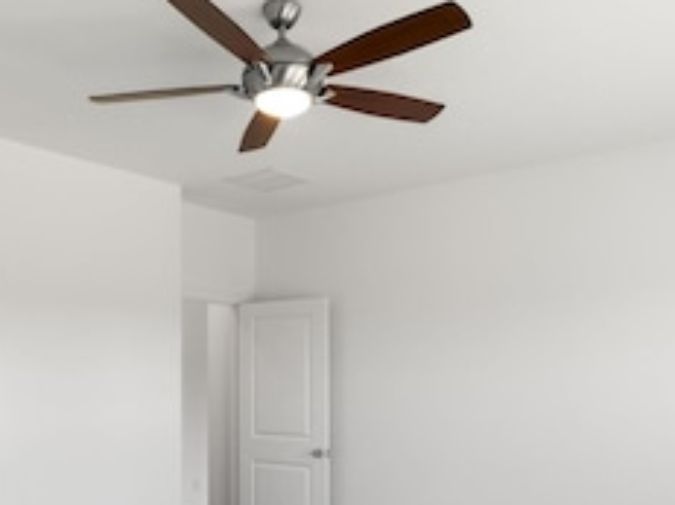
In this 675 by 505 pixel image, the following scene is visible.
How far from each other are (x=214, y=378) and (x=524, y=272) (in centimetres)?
280

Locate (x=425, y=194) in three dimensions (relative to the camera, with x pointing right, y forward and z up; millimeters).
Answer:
(544, 5187, 340)

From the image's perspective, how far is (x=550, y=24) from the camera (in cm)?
291

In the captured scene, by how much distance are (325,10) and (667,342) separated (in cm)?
268

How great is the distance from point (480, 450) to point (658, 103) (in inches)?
86.6

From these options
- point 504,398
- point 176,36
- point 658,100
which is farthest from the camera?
point 504,398

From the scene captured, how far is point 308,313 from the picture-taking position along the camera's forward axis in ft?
17.8

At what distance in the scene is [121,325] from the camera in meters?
4.48

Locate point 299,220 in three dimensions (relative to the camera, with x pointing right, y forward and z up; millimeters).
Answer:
(-323, 5768, 200)

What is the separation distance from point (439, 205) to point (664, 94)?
1.69 metres

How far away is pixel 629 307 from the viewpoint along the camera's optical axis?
14.2 ft

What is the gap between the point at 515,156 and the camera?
4564 mm

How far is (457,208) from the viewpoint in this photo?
5041mm

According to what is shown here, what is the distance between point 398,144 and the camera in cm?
424

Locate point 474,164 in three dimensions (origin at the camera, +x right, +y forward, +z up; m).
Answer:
(0.78, 4.72, 0.47)

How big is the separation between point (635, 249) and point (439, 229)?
3.98 ft

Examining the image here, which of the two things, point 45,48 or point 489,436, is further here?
point 489,436

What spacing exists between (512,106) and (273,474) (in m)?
3.13

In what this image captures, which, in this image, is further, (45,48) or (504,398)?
(504,398)

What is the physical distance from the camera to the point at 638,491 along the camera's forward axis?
415cm

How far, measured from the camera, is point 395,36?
2.29 meters

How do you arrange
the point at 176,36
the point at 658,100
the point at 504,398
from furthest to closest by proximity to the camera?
the point at 504,398 → the point at 658,100 → the point at 176,36
